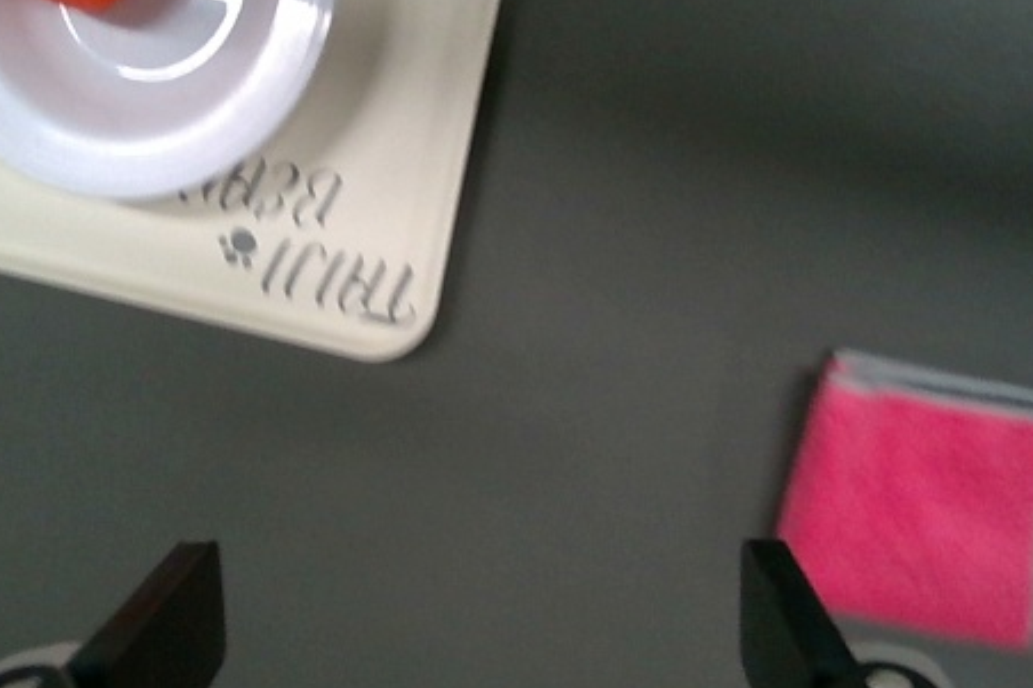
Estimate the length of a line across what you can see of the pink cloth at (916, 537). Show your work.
Real span ≈ 12.0 cm
Edge pixels: (897, 626), (953, 376)
Apparent span = √((953 − 897)² + (626 − 376)²) = 256 px
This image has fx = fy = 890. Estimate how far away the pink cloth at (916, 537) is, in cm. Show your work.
Distance from the camera = focal length × real span ÷ apparent span = 890 × 12.0 ÷ 256 = 41.7 cm
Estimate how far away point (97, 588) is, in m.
0.474
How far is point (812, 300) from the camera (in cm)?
42.7
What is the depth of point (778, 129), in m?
0.423
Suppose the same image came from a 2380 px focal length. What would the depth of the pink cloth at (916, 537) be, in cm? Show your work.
Distance from the camera = focal length × real span ÷ apparent span = 2380 × 12.0 ÷ 256 = 111.6 cm
